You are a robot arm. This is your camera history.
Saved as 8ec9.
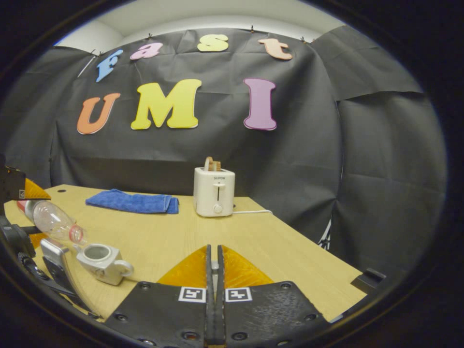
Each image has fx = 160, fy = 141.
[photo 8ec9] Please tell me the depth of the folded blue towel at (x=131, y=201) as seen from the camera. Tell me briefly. Roughly 48.0 centimetres.
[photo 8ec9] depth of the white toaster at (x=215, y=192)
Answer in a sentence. I'd say 47.5 centimetres.
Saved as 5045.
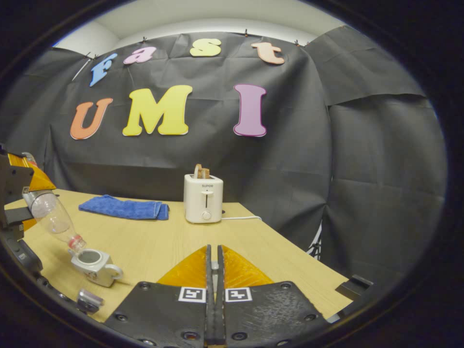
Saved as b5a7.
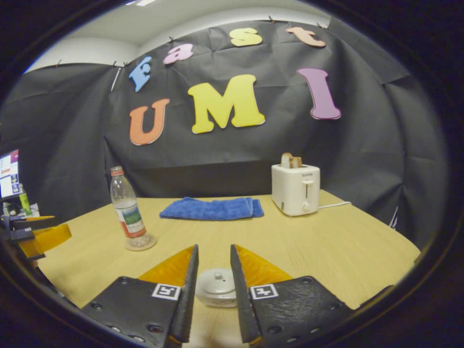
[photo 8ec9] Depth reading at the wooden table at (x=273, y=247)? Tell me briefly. Close to 31.2 centimetres.
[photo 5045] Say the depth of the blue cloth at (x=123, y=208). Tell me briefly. Roughly 46.4 centimetres from the viewpoint.
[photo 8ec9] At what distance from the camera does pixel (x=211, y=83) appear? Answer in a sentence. It's roughly 62.4 centimetres from the lens.
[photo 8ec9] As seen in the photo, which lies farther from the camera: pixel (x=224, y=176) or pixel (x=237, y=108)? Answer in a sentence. Pixel (x=237, y=108) is further away.
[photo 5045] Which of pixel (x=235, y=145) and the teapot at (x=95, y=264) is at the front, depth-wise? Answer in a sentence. The teapot at (x=95, y=264) is closest.
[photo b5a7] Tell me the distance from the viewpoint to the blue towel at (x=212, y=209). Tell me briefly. Somewhere near 53.7 centimetres.
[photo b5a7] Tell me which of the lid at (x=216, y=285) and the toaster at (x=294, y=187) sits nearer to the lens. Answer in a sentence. That would be the lid.
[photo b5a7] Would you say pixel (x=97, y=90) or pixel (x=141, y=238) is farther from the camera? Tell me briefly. Pixel (x=97, y=90), I'd say.
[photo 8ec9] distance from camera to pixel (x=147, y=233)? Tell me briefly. Depth: 31.7 centimetres.
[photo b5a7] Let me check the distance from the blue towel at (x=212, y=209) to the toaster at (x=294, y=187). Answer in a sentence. My estimate is 28.4 centimetres.
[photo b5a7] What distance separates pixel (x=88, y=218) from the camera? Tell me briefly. Roughly 45.5 centimetres from the viewpoint.
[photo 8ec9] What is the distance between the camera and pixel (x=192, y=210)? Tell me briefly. 53.1 centimetres from the camera.
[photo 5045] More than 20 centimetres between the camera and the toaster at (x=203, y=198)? Yes
